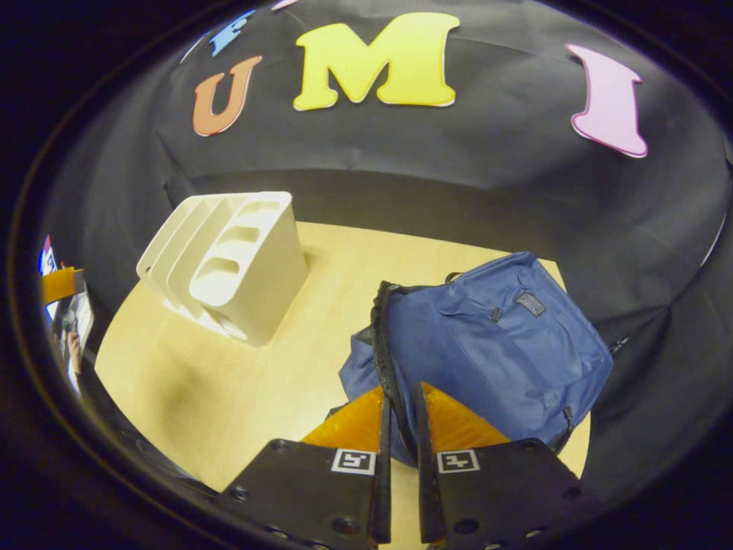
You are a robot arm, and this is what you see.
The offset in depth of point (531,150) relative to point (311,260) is -24.1 centimetres.
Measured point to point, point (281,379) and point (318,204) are 48.3 centimetres apart.
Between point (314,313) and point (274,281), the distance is 10.6 centimetres.
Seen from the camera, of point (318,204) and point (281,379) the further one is point (318,204).
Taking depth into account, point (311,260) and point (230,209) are 23.3 centimetres apart.
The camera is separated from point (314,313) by 46.3 centimetres.
